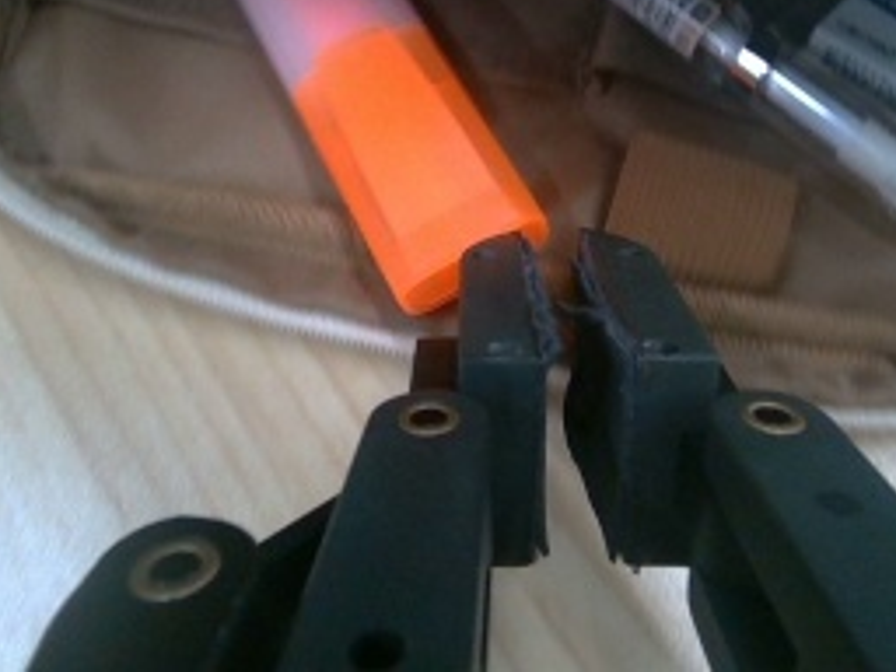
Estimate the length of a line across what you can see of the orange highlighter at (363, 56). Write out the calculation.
Real size ≈ 2.5 cm
Edges: (290, 96), (426, 24)
Size in pixels = √((426 − 290)² + (96 − 24)²) = 154 px
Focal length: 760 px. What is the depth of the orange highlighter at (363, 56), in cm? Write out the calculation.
Depth = focal length × real size / size in pixels = 760 × 2.5 / 154 = 12.3 cm
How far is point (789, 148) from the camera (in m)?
0.12
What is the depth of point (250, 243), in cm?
12.3
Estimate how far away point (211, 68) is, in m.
0.14
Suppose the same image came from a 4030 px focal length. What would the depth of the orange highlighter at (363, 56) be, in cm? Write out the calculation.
Depth = focal length × real size / size in pixels = 4030 × 2.5 / 154 = 65.4 cm
